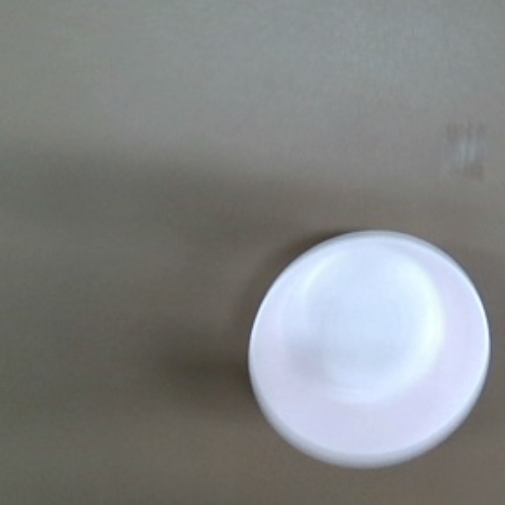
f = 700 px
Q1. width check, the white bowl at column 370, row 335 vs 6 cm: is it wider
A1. yes

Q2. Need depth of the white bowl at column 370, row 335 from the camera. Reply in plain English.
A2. The white bowl at column 370, row 335 has a depth from the camera of 39.3 cm.

